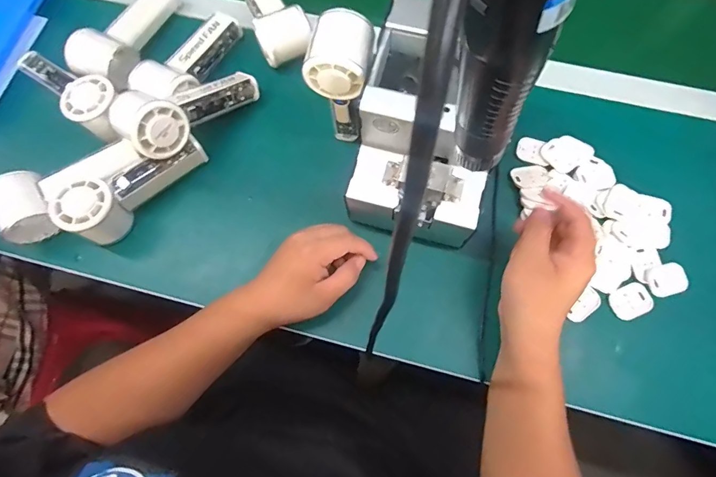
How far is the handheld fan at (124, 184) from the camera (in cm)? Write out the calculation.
Endpoints: (53, 223), (202, 146)
True size ~ 17.9 cm
Size in the image = sqrt((202 - 53)**2 + (223 - 146)**2) = 168 px
Focal length ~ 410 px
Distance = focal length * true size / size in the image = 410 * 17.9 / 168 = 43.7 cm
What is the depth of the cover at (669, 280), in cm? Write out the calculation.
Endpoints: (644, 280), (689, 280)
True size ~ 4.6 cm
Size in the image = 689 - 644 = 45 px
Distance = focal length * true size / size in the image = 410 * 4.6 / 45 = 41.9 cm
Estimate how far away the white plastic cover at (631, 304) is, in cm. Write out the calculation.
Endpoints: (612, 311), (649, 292)
True size ~ 4.3 cm
Size in the image = sqrt((649 - 612)**2 + (311 - 292)**2) = 42 px
Distance = focal length * true size / size in the image = 410 * 4.3 / 42 = 42.0 cm
